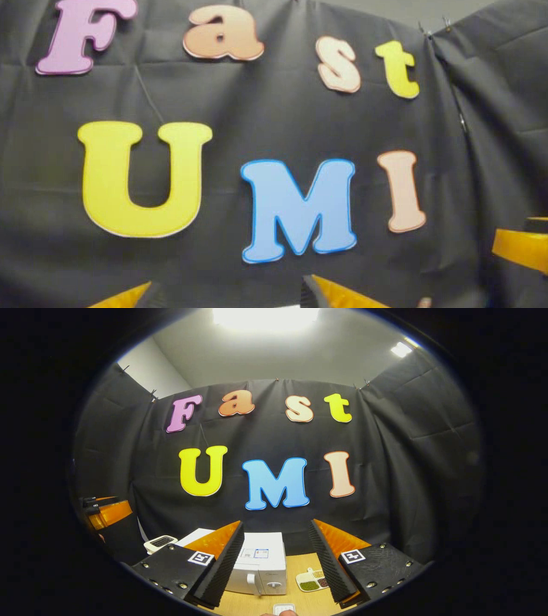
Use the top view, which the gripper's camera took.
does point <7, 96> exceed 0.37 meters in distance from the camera Yep.
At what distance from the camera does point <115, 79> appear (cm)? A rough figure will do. About 73 centimeters.
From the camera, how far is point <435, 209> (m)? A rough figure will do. About 1.00 meters.
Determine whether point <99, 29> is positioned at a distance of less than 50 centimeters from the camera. Nope.
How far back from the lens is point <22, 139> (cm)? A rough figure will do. About 57 centimeters.
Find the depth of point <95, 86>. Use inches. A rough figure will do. About 28 inches.
